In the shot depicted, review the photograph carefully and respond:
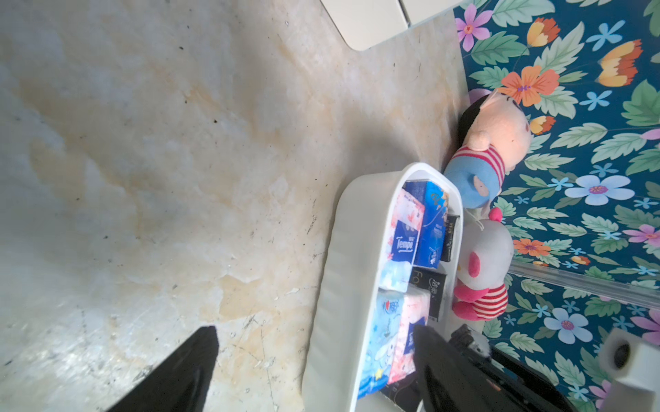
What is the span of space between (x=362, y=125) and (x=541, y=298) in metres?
0.863

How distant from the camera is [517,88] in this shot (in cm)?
40.6

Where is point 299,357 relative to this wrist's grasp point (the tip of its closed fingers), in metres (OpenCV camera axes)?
(-0.019, 0.075, 0.110)

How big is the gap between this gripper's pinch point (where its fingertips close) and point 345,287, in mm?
86

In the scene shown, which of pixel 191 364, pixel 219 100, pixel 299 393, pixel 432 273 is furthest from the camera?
pixel 432 273

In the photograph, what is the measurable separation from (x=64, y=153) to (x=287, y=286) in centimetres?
14.8

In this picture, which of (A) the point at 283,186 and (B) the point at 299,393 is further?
(B) the point at 299,393

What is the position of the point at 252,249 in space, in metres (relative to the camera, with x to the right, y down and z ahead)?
(-0.049, 0.028, 0.165)

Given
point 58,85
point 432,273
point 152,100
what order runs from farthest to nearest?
point 432,273
point 152,100
point 58,85

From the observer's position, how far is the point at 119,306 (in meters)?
0.119

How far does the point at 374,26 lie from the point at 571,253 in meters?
0.828

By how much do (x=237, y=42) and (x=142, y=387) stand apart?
0.166 m

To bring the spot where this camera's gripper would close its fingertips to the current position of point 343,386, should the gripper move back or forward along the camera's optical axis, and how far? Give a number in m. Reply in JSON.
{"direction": "forward", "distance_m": 0.065}

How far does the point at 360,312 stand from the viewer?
0.528 ft

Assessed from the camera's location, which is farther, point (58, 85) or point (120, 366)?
point (120, 366)

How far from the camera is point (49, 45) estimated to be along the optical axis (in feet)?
0.314

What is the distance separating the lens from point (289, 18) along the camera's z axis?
0.547 feet

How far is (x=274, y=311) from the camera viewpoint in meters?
0.182

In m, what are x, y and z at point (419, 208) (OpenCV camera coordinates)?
(0.083, 0.001, 0.194)

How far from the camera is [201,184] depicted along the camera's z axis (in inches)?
5.47

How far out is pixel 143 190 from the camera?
0.121m

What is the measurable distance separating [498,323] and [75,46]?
1006 mm

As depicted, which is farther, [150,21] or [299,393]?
[299,393]

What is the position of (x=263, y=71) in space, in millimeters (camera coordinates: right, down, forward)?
(-39, -87, 158)

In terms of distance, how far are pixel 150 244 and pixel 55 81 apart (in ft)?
0.253

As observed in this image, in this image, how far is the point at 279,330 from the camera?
188 millimetres

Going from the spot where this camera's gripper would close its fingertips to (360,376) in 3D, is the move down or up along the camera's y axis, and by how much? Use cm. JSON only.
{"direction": "down", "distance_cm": 5.6}
